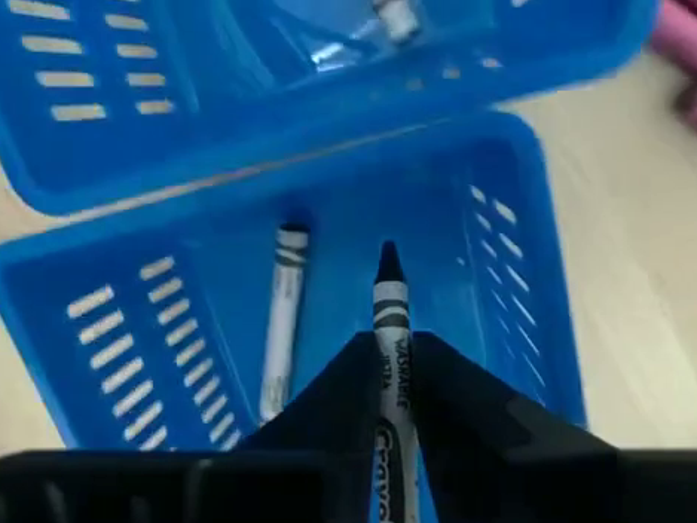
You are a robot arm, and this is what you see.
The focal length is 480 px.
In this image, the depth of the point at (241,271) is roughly 0.151 m.
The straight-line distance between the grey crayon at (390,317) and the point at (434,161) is 0.050 m.
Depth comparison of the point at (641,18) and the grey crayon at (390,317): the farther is the grey crayon at (390,317).
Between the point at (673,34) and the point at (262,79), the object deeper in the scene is the point at (262,79).
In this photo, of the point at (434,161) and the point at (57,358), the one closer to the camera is the point at (57,358).
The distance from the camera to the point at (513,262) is 0.097 m.
